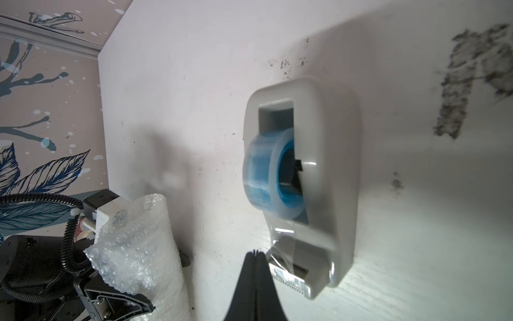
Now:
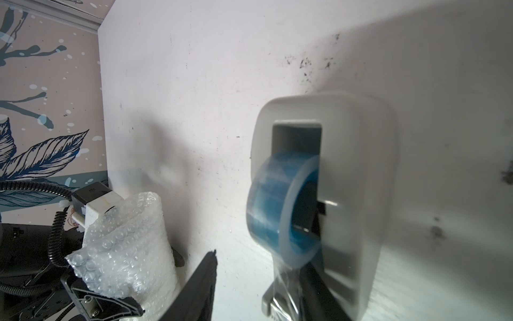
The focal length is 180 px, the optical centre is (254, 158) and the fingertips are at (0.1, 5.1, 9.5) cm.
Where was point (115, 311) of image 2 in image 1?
[126, 311]
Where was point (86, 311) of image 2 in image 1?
[98, 313]
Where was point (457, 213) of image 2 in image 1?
[409, 165]
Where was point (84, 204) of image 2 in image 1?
[95, 208]
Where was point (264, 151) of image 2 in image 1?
[253, 131]
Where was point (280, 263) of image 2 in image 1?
[276, 217]
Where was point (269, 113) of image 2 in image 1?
[255, 99]
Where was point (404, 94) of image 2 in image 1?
[361, 79]
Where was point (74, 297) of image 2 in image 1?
[87, 299]
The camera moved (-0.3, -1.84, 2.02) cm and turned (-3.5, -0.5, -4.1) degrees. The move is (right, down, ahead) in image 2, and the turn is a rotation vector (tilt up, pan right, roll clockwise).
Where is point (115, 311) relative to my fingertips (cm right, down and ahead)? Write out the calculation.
Match in image 1: (126, 311)
Lens distortion: small
Without the rotation = (126, 311) rotated by (3.5, 0.5, 4.1) degrees = (125, 283)
Parallax in y = 283 − 311 = -28 px
Pixels from centre = 283 − 158 = 125 px
Depth = (focal length × move down − pixels from centre × move ahead) ÷ parallax = (180 × (-1.84) − 125 × 2.02) ÷ (-28) = (-331.2 − 252.5) ÷ (-28) = -583.7 ÷ (-28) = 20.8 cm
Right of the camera ≈ -16.2 cm
Down from the camera ≈ 16.5 cm
Offset = (right, down, depth) − fingertips = (-16.2, 16.5, 20.8) − (0.1, 5.1, 9.5) = (-16.3, 11.4, 11.3) cm
Between the fingers? no
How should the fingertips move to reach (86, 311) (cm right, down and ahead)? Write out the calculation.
Match in image 1: (98, 313)
Lens distortion: small
Without the rotation = (98, 313) rotated by (3.5, 0.5, 4.1) degrees = (98, 283)
Parallax in y = 283 − 311 = -28 px
Pixels from centre = 283 − 158 = 125 px
Depth = (focal length × move down − pixels from centre × move ahead) ÷ parallax = (180 × (-1.84) − 125 × 2.02) ÷ (-28) = (-331.2 − 252.5) ÷ (-28) = -583.7 ÷ (-28) = 20.8 cm
Right of the camera ≈ -19.5 cm
Down from the camera ≈ 16.5 cm
Offset = (right, down, depth) − fingertips = (-19.5, 16.5, 20.8) − (0.1, 5.1, 9.5) = (-19.6, 11.4, 11.3) cm
Between the fingers? no
